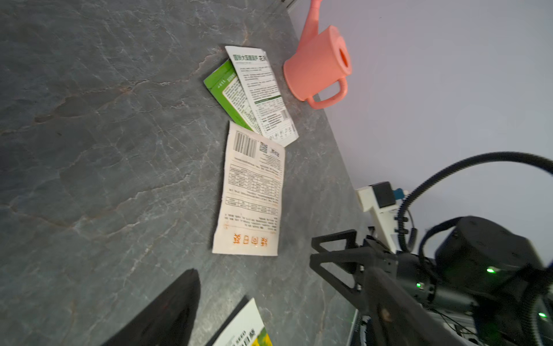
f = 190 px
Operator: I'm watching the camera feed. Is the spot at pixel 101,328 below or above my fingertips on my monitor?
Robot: The spot at pixel 101,328 appears below the fingertips in the picture.
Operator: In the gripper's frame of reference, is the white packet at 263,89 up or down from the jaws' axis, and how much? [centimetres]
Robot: The TCP, moving up or down in the gripper's frame to center on the white packet at 263,89, needs to go 5.1 centimetres up.
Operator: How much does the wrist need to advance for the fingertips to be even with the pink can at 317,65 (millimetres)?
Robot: 374 millimetres from the fingertips.
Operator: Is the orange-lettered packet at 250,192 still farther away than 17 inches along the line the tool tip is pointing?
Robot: no
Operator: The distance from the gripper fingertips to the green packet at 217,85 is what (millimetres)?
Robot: Distance is 262 millimetres.
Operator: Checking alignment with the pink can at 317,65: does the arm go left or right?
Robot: Right!
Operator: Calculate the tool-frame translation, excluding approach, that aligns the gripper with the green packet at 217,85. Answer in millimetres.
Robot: Aligning the claw with the green packet at 217,85 in gripper coordinates takes 88 millimetres left and 64 millimetres up.
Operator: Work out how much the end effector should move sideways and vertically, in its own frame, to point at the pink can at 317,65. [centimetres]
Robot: To center the pink can at 317,65 on the tool axis, the gripper moves 7.8 centimetres right and 8.7 centimetres up.
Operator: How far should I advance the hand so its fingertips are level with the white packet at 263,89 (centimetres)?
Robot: I'd say 31.2 centimetres.
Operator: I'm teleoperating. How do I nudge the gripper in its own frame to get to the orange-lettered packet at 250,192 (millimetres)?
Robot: Move 42 millimetres left, 68 millimetres down and 180 millimetres forward.
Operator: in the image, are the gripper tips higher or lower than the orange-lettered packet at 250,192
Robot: In the image, the gripper tips appear lower than the orange-lettered packet at 250,192.
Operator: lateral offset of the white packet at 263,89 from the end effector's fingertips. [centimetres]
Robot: For the white packet at 263,89: 2.8 centimetres left.
